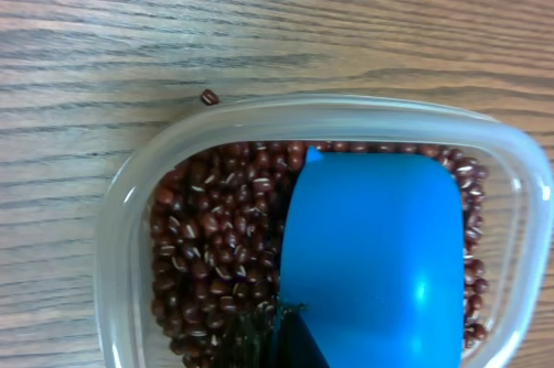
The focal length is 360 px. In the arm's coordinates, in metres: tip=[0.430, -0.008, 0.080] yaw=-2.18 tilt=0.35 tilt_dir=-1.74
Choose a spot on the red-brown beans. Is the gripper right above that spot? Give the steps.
Red-brown beans: at (213, 264)
Spot straight below the gripper: (244, 263)
Gap right in the picture ≈ -0.011 m
Gap up in the picture ≈ 0.001 m
Picture right, in the arm's axes = (cos(yaw), sin(yaw)) = (cos(-2.18), sin(-2.18)) = (-0.572, -0.820)
Picture up, in the arm's axes = (-sin(yaw), cos(yaw)) = (0.820, -0.572)
Move = gap right · picture right + gap up · picture up = -0.011 · (-0.572, -0.820) + 0.001 · (0.820, -0.572) = (0.007, 0.008) m
New position = tip + move = (0.430, -0.008) + (0.007, 0.008) = (0.437, 0.000) m
Length of the move = √(0.007² + 0.008²) = 0.011 m
Lined up (within 0.02 m)? 0.011 < 0.02, so yes
